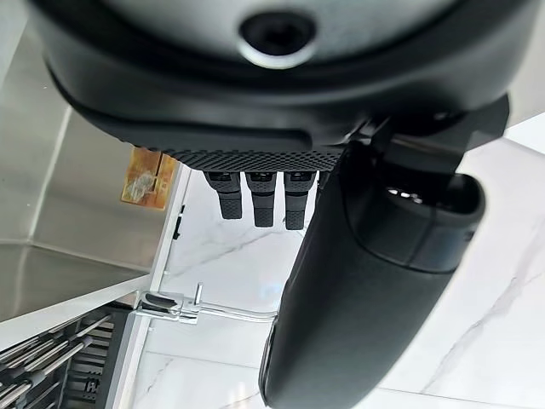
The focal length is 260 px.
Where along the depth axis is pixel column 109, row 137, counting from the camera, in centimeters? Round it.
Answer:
Roughly 45cm from the viewpoint.
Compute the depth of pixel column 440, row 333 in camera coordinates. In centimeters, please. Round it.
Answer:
The camera is 62cm from pixel column 440, row 333.
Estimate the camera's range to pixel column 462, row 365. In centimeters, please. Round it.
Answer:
The depth is 63cm.
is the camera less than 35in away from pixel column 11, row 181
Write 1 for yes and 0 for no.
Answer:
1
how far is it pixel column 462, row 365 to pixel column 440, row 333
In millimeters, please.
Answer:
roughly 106mm
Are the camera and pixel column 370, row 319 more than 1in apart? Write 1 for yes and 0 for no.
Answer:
1
